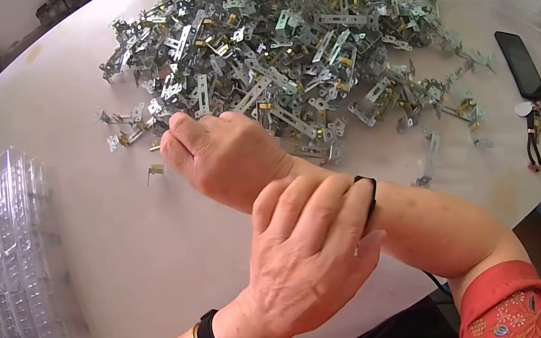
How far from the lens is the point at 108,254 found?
391 mm

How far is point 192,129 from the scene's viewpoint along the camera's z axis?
0.857 ft

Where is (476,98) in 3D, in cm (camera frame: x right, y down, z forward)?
(35.3, -12.3, 42.1)

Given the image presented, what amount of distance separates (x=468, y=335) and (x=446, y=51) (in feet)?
1.543

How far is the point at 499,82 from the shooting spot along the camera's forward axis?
1.389 ft

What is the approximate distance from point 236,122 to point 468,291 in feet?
0.896

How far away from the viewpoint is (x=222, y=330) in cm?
24.1

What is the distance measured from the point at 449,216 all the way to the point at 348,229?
0.117 meters

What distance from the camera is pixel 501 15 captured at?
0.451 metres

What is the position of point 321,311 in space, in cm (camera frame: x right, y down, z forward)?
(3.9, 11.4, 21.8)

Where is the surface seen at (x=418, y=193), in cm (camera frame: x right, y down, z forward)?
(13.9, 2.4, 25.8)

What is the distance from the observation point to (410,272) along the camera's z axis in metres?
0.343

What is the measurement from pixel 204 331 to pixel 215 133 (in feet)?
0.612

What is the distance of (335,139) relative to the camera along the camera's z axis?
0.380 meters

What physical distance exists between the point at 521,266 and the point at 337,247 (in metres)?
0.186

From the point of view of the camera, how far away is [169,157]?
0.266m

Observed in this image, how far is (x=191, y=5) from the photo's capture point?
48.1 centimetres
